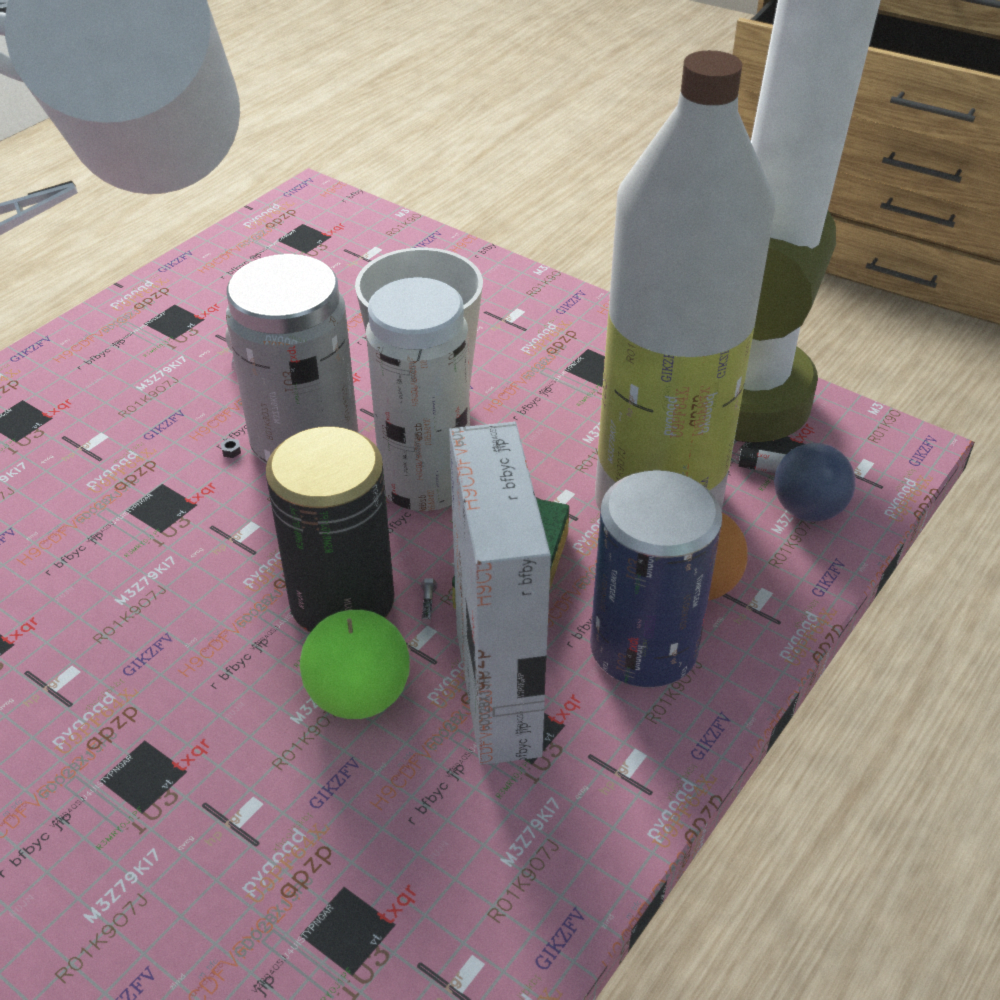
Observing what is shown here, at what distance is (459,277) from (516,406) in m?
0.109

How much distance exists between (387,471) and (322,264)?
0.143 meters

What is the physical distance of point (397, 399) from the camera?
77.1cm

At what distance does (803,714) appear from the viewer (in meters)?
1.761

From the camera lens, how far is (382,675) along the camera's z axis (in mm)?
689

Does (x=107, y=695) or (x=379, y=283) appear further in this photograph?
(x=379, y=283)

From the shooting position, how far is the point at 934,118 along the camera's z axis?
2.092 metres

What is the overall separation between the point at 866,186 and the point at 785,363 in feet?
5.447

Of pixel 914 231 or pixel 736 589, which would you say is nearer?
pixel 736 589

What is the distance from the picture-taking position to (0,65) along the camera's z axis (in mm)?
616

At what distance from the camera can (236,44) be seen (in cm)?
332.2

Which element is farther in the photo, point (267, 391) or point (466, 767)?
point (267, 391)

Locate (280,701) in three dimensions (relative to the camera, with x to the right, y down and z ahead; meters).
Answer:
(-0.129, 0.119, 0.731)

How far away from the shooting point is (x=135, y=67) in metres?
0.555

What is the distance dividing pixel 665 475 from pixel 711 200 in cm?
15.1

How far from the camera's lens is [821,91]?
28.47 inches

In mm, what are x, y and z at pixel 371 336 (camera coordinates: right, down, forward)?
(-79, -100, 760)

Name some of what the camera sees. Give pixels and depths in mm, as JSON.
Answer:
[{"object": "bolt", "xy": [428, 598], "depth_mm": 778}]
